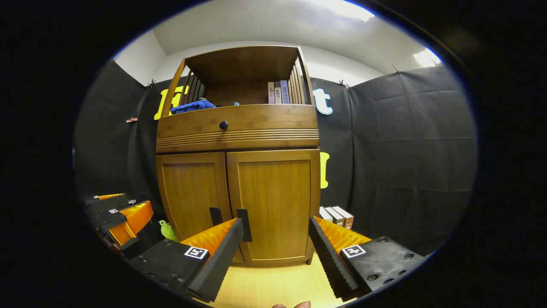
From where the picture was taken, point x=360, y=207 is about 38.7 in away.
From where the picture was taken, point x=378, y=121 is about 34.3 in away.
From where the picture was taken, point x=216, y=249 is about 3.0 in away.
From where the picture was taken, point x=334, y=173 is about 43.1 in away.
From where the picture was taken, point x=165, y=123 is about 14.2 in away.
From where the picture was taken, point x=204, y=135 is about 14.8 in away.
